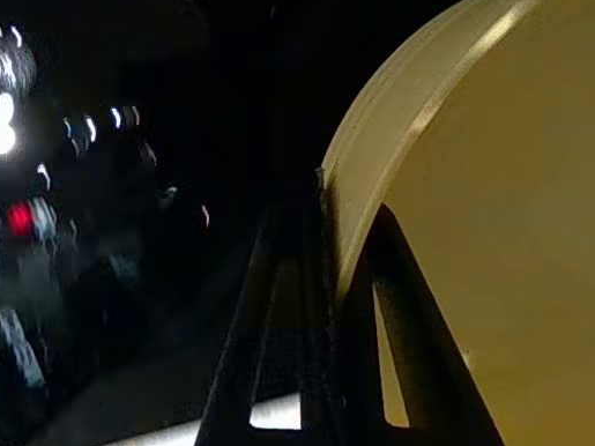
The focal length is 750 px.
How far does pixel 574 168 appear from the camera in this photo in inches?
6.88

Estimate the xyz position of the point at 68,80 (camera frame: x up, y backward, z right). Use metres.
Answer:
(0.034, -0.178, -0.055)

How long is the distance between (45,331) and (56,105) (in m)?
0.06

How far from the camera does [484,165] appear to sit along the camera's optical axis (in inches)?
6.64

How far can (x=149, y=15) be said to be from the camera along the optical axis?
0.575 feet

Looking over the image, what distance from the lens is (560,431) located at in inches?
7.10

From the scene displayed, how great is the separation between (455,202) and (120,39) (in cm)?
8.6

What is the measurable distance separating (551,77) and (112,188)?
10.6 centimetres

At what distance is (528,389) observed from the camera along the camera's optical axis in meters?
0.18

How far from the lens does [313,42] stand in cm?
18.3

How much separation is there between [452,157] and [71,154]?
0.09 metres

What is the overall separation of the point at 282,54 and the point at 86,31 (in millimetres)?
47

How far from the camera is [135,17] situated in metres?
0.17

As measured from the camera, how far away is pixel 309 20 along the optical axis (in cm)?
18.1

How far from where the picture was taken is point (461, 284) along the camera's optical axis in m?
0.18

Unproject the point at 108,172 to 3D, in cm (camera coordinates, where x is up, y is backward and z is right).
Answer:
(1.3, -18.7, -4.8)

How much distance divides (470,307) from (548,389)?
2.8 cm

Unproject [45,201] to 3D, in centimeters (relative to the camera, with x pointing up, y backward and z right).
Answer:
(0.5, -18.7, -6.4)
